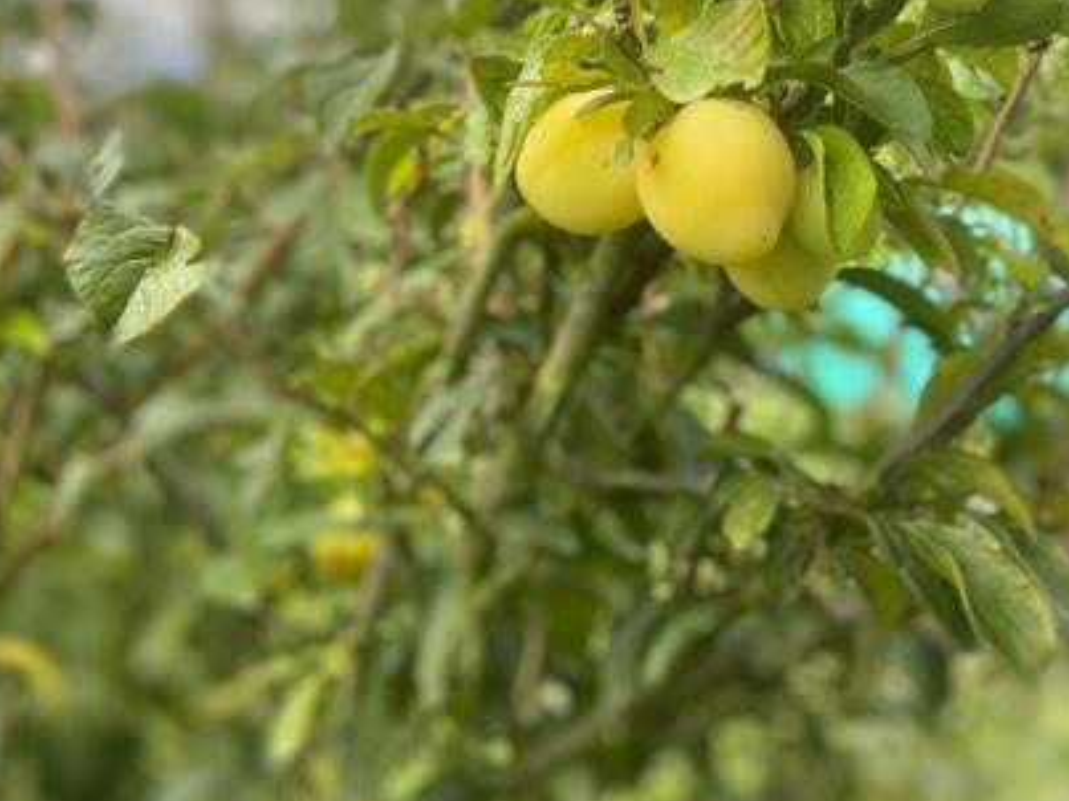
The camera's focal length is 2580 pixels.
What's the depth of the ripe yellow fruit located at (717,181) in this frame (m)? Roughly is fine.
0.63 m

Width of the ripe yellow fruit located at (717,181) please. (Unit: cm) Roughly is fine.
4 cm

